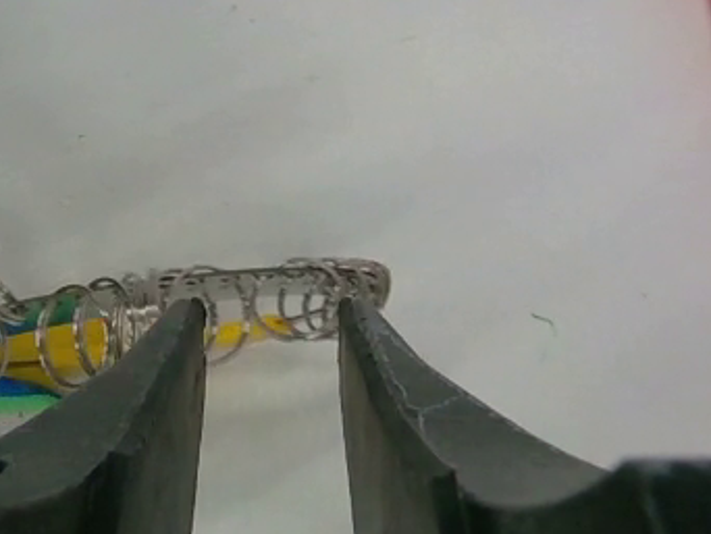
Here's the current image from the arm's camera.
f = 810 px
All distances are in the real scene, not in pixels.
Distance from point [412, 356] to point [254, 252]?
Somewhere around 17.2 centimetres.
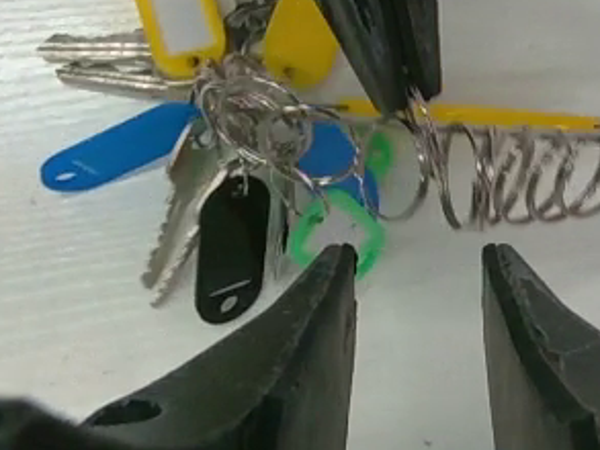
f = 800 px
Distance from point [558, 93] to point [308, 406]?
Somewhere around 19.3 centimetres.
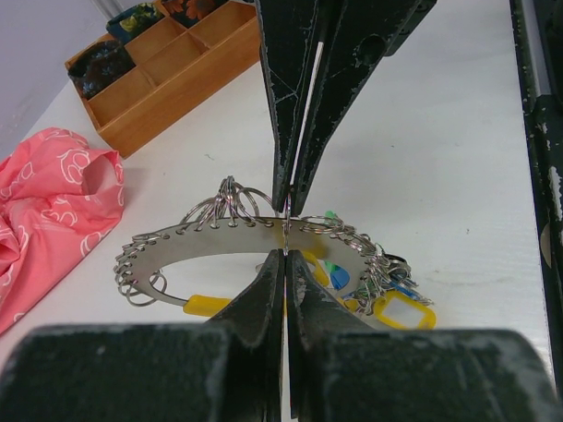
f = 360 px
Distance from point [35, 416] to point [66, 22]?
Somewhere around 84.4 centimetres.
